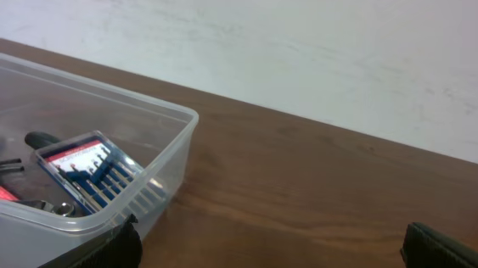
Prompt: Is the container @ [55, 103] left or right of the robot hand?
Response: left

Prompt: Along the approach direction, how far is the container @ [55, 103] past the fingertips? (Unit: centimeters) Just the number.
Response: 25.2

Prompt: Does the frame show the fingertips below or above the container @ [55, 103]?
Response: below

